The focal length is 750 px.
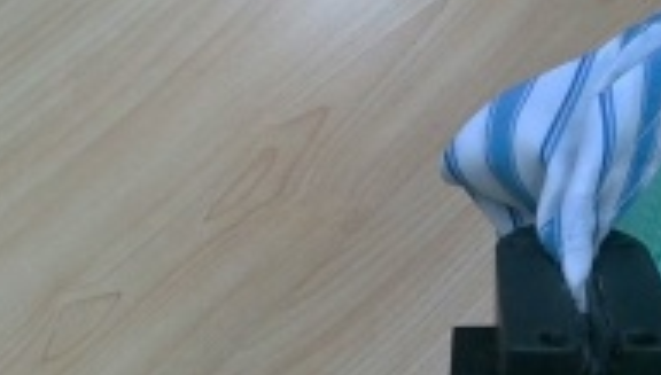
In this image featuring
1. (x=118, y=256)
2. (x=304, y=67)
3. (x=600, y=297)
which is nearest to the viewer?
(x=600, y=297)

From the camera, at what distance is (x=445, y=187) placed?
26.2 centimetres

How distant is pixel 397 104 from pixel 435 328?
0.093m

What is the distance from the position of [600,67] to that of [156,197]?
22.3 centimetres

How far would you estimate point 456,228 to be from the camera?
9.91 inches

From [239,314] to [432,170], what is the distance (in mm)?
82

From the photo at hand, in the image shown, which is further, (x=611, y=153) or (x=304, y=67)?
(x=304, y=67)

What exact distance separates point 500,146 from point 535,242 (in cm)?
1.3

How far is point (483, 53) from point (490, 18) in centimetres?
1.8

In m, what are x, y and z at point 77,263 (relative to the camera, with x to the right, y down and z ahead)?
(-0.086, 0.027, 0.285)

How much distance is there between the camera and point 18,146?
1.058ft

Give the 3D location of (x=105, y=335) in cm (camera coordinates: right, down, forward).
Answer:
(-7.3, 5.0, 26.5)

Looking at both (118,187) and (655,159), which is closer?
(655,159)

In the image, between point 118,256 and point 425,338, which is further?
point 118,256

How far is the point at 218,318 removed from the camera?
0.844ft

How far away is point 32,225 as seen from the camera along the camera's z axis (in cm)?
29.9

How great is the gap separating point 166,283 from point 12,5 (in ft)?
0.563

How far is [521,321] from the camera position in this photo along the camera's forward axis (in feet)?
0.258

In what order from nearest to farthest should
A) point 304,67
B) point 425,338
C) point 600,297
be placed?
1. point 600,297
2. point 425,338
3. point 304,67

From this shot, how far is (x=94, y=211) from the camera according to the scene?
0.295m

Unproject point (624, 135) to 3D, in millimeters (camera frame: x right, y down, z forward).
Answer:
(36, -7, 87)

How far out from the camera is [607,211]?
3.49 inches

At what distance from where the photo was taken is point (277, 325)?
0.821ft
